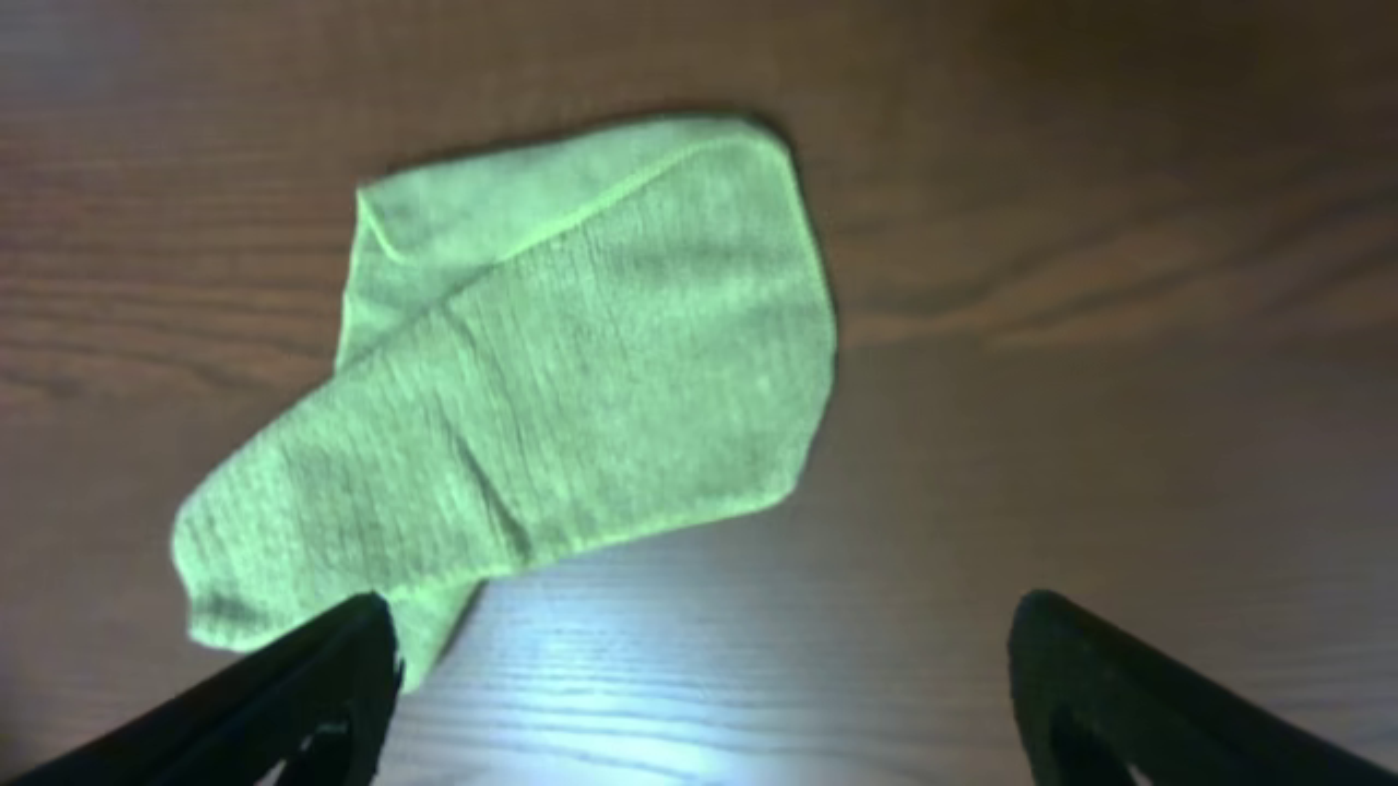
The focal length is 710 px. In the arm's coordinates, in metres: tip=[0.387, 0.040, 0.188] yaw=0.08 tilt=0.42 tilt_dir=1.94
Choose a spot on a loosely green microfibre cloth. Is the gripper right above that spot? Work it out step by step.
Loosely green microfibre cloth: at (564, 407)
Spot straight below the gripper: (756, 466)
Offset right in the image ≈ -0.076 m
Offset up in the image ≈ 0.023 m
Image right, in the arm's axes = (cos(yaw), sin(yaw)) = (cos(0.08), sin(0.08)) = (0.997, 0.080)
Image up, in the arm's axes = (-sin(yaw), cos(yaw)) = (-0.080, 0.997)
Move = offset right × image right + offset up × image up = -0.076 × (0.997, 0.080) + 0.023 × (-0.080, 0.997) = (-0.078, 0.017) m
Goal = tip + move = (0.387, 0.040) + (-0.078, 0.017) = (0.309, 0.057) m
Distance to move = √((-0.078)² + 0.017²) = 0.080 m
Lined up (within 0.02 m)? 0.080 ≥ 0.02, so no
